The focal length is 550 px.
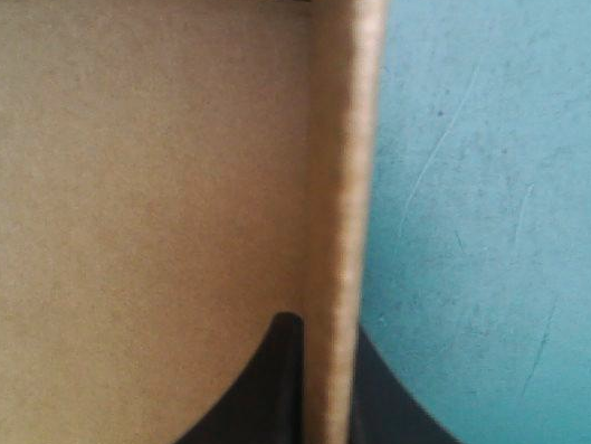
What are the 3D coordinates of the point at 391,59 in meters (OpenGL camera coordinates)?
(0.041, 0.069, -0.232)

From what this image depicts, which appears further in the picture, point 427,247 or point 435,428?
point 427,247

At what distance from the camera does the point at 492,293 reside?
233mm

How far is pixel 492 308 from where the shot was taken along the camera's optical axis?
0.233 meters

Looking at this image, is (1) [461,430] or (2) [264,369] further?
(1) [461,430]

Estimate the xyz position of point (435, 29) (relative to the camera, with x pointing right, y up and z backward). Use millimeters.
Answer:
(59, 81, -230)

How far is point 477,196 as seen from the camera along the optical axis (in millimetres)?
231

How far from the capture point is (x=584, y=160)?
22.7cm

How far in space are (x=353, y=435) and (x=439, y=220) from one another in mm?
169

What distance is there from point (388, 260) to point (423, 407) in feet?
0.213

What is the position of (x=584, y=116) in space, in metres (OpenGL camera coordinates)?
(0.120, 0.043, -0.226)

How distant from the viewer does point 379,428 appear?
0.251ft

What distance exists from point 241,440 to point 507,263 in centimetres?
18.6

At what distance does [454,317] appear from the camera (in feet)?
0.771

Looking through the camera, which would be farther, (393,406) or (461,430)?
(461,430)

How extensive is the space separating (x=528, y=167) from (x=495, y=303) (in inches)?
2.32

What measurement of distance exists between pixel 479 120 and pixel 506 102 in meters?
0.013

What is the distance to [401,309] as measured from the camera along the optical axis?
23.7 cm

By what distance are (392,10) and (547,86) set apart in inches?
2.83

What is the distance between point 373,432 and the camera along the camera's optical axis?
0.248 feet

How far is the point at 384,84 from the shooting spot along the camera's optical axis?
0.762 feet
